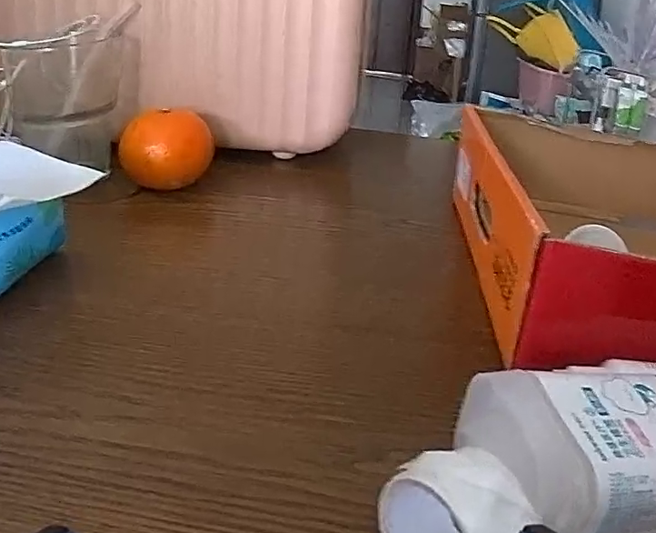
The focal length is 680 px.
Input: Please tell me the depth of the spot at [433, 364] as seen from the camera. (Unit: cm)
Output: 30.5
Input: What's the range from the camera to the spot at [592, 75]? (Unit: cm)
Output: 204.0
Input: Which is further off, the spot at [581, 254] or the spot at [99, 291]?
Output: spot at [99, 291]
